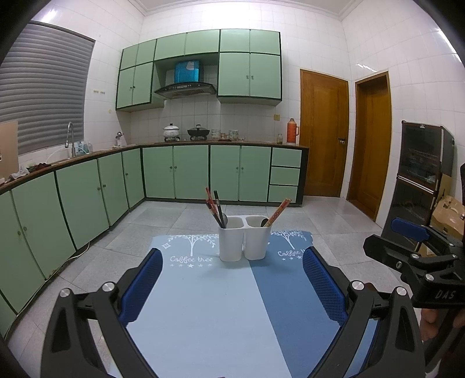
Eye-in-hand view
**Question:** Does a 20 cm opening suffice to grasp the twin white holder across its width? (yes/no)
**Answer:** yes

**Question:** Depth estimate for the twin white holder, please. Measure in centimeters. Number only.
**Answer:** 48.4

